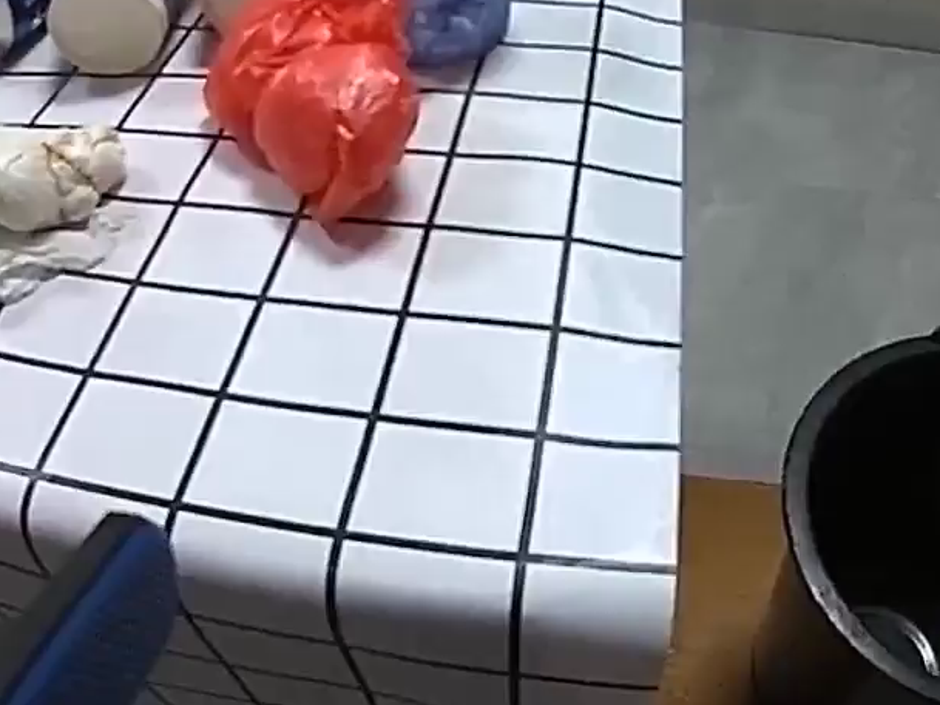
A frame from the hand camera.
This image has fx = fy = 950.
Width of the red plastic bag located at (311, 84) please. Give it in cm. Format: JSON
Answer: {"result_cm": 7.2}
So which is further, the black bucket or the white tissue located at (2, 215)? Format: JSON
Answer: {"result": "black bucket"}
